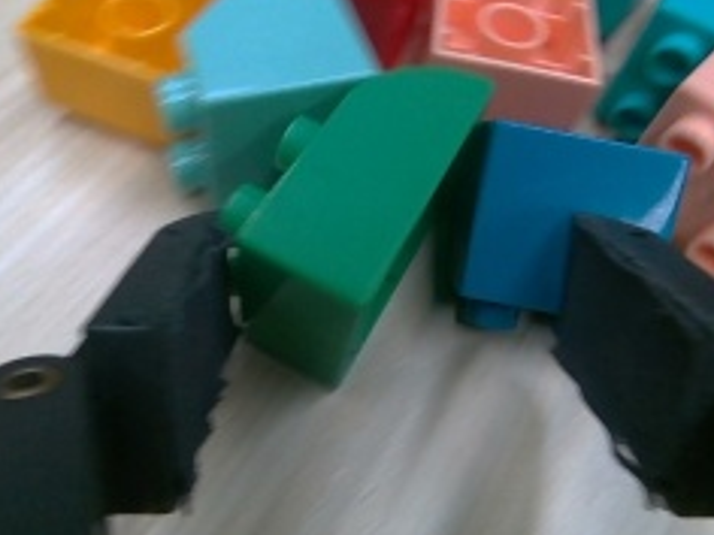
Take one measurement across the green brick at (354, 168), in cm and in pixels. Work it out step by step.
True size ≈ 5.1 cm
Edge pixels: (254, 346), (411, 70)
Apparent size = √((411 − 254)² + (346 − 70)²) = 318 px
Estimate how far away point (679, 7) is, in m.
0.128
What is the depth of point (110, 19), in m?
0.128
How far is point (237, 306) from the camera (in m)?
0.093
